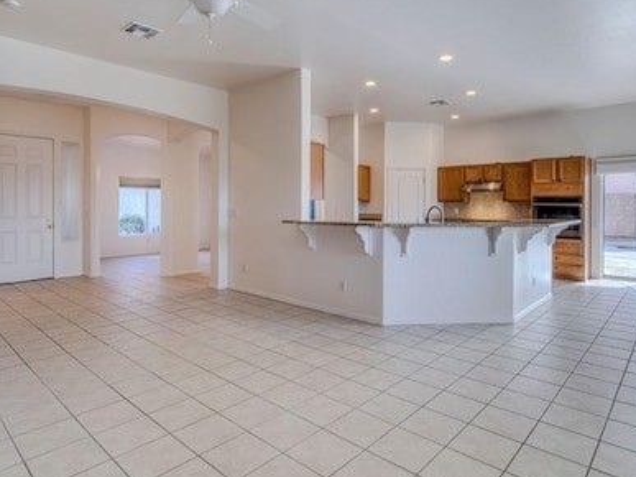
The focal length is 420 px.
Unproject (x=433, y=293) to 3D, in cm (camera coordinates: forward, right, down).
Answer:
(470, 128, 59)

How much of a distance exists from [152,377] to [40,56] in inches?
146

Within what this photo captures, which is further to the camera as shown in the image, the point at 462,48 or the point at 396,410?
the point at 462,48

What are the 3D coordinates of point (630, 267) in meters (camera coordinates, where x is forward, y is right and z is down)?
(7.43, 5.57, 0.49)

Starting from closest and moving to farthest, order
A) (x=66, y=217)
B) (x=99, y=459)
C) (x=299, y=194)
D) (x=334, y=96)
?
(x=99, y=459) → (x=299, y=194) → (x=334, y=96) → (x=66, y=217)

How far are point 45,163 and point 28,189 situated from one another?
52cm

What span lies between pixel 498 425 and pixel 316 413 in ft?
3.62

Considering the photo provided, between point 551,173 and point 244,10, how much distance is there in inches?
257

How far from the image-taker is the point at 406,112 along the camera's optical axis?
7707mm

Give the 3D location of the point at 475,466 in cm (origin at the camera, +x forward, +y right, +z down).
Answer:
(222, 81, 114)

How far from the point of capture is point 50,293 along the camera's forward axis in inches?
249

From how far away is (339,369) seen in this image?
136 inches

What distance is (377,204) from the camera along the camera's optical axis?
28.3 ft

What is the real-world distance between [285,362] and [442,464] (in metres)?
1.64

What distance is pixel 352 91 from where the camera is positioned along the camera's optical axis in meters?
6.23

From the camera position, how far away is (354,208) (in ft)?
25.5

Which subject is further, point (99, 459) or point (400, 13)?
point (400, 13)

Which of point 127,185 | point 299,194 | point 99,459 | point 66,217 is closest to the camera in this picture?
point 99,459

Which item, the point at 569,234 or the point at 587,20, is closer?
the point at 587,20

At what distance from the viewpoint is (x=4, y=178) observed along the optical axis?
22.7 ft

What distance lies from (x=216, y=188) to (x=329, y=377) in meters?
3.92

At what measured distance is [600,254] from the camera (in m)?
7.41

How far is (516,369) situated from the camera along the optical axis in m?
3.43
